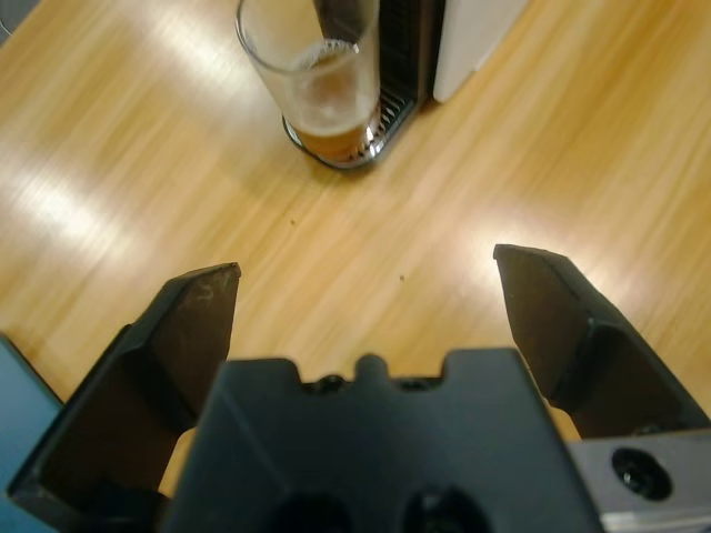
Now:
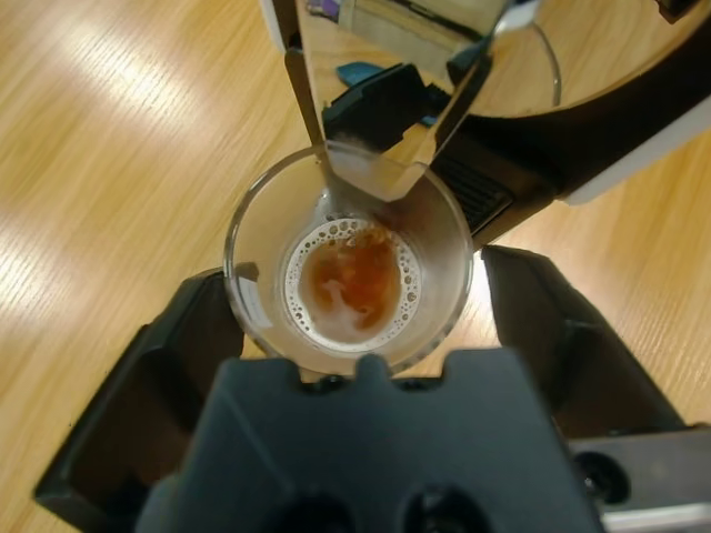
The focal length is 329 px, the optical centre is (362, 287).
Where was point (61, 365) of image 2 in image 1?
[137, 172]
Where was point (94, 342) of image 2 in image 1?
[160, 158]
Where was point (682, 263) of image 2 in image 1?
[619, 131]
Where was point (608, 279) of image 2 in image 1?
[548, 138]
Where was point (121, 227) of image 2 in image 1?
[185, 83]
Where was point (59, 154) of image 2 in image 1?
[150, 36]
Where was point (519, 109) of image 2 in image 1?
out of view
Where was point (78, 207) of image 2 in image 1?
[159, 70]
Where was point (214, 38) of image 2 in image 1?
out of view
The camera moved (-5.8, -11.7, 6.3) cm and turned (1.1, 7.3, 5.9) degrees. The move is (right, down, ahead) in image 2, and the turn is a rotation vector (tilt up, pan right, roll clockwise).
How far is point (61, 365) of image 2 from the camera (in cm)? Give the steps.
Match in image 1: (137, 172)
Lens distortion: small
With the camera's turn undone = (137, 172) rotated by (-1.1, -7.3, -5.9) degrees = (59, 196)
Shift in y = 196 − 365 = -169 px
Pixels from centre = 196 − 287 = -91 px
Depth = (focal length × move down − pixels from centre × move ahead) / shift = (329 × (-11.7) − (-91) × 6.3) / (-169) = (-3849.3 − (-573.3)) / (-169) = -3276 / (-169) = 19.4 cm
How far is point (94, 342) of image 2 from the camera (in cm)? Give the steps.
Match in image 1: (160, 158)
Lens distortion: small
With the camera's turn undone = (160, 158) rotated by (-1.1, -7.3, -5.9) degrees = (85, 179)
Shift in y = 179 − 342 = -163 px
Pixels from centre = 179 − 287 = -108 px
Depth = (focal length × move down − pixels from centre × move ahead) / shift = (329 × (-11.7) − (-108) × 6.3) / (-163) = (-3849.3 − (-680.4)) / (-163) = -3168.9 / (-163) = 19.4 cm
